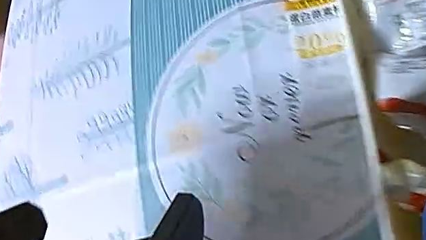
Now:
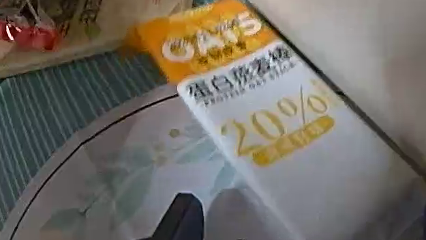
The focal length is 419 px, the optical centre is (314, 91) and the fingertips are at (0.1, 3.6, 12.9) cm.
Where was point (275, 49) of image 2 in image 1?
[336, 5]
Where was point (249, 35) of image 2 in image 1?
out of view
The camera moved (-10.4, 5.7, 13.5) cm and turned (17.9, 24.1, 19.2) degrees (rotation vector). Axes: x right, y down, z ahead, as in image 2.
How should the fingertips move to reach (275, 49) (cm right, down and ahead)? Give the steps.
Same point in image 1: (336, 5)
Lens distortion: small
Without the rotation = (336, 5) rotated by (-17.9, -24.1, -19.2) degrees = (146, 164)
Shift in x = 146 - 275 = -129 px
Pixels from centre = 146 - 314 = -168 px
Depth = (focal length * move right - pixels from centre * move ahead) / shift = (419 * (-10.4) - (-168) * 13.5) / (-129) = (-4357.6 - (-2268)) / (-129) = -2089.6 / (-129) = 16.2 cm
Right of the camera = (x - centre x) * depth / focal length = (275 - 314) * 16.2 / 419 = -1.5 cm
Down from the camera = (y - centre y) * depth / focal length = (49 - 91) * 16.2 / 419 = -1.6 cm
From the fingertips = (right, down, depth) - fingertips = (-1.5, -1.6, 16.2) - (0.1, 3.6, 12.9) = (-1.6, -5.2, 3.3) cm
Between the fingers? no
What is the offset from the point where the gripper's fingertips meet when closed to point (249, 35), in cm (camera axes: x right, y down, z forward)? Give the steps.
Same point in image 1: out of view, so can't triangulate
Depth: about 15.8 cm
Right of the camera = (x - centre x) * depth / focal length = (249 - 314) * 15.8 / 419 = -2.5 cm
Down from the camera = (y - centre y) * depth / focal length = (35 - 91) * 15.8 / 419 = -2.1 cm
From the fingertips = (right, down, depth) - fingertips = (-2.5, -2.1, 15.8) - (0.1, 3.6, 12.9) = (-2.6, -5.7, 2.9) cm
Between the fingers? no
